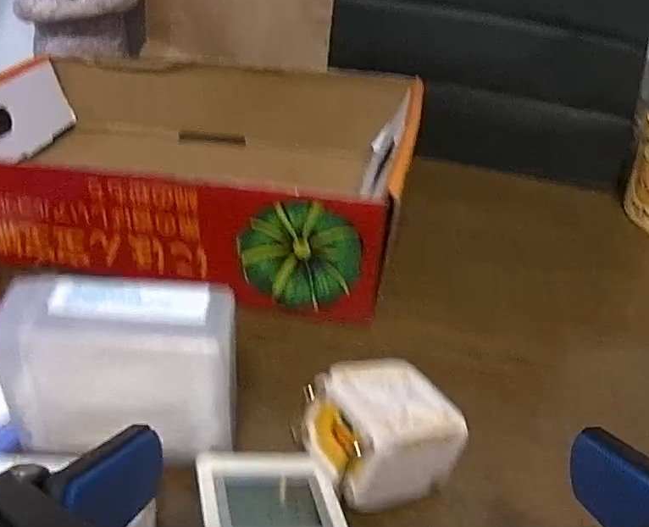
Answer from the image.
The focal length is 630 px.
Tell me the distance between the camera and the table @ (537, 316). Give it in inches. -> 12.9
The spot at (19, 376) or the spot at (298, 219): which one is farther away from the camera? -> spot at (298, 219)
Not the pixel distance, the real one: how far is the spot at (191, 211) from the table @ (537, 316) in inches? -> 7.5
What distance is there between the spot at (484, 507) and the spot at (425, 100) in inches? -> 14.2
